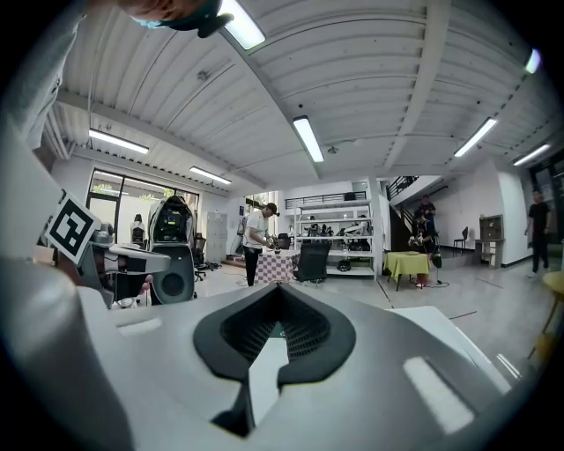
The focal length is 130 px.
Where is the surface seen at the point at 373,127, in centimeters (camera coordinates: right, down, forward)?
(164.9, -165.0, 178.5)

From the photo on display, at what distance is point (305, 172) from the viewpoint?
3799mm

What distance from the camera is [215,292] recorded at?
7.416 ft

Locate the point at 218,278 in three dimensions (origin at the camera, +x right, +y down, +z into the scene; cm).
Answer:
(-156.2, 147.8, 302.9)

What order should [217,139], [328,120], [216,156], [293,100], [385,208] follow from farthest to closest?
[385,208], [216,156], [217,139], [328,120], [293,100]

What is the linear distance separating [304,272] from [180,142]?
11.065 feet

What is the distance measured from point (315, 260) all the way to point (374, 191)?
2.671 meters

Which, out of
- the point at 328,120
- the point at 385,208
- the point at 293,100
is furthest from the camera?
the point at 385,208

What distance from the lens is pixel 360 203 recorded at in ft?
10.294

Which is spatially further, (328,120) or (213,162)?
(213,162)

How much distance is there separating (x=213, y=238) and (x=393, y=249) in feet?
24.573

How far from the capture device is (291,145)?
2584mm

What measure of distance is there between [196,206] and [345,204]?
509.0 centimetres

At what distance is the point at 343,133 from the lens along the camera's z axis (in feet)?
6.843

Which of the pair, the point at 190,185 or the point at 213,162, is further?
the point at 190,185

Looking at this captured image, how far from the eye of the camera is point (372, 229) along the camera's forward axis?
10.152 feet

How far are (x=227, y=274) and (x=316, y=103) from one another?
13.789 feet

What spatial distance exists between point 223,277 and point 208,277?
390 millimetres

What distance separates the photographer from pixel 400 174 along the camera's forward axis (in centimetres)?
286.9

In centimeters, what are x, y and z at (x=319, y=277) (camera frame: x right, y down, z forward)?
(61.5, 90.0, 193.8)

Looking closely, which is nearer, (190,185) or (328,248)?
(328,248)

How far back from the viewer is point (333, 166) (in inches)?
133.39

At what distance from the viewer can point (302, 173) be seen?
3904 mm
